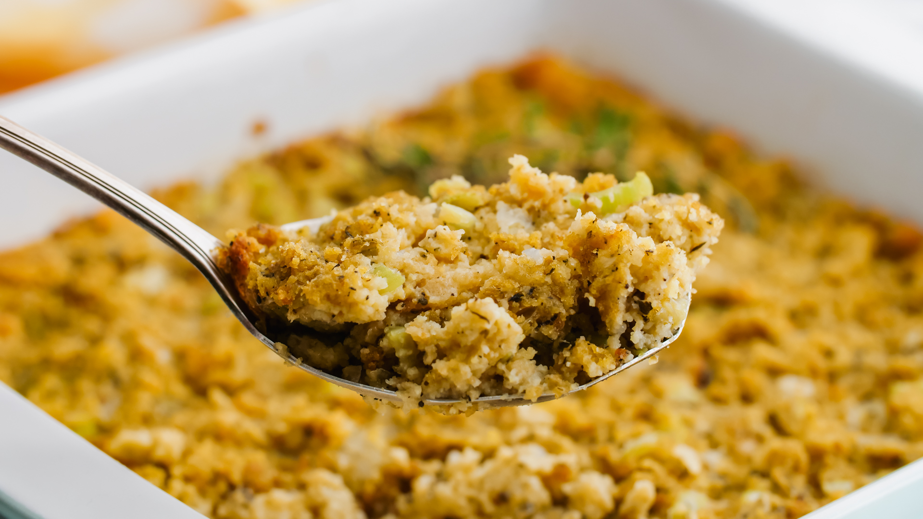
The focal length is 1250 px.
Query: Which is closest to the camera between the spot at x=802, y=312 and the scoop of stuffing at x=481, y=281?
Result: scoop of stuffing at x=481, y=281
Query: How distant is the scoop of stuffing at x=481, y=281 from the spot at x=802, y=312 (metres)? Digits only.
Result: 0.111
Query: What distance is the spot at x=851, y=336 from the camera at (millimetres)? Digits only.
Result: 288
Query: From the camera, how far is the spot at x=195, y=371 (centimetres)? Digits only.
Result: 27.4
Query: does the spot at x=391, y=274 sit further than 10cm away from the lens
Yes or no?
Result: yes
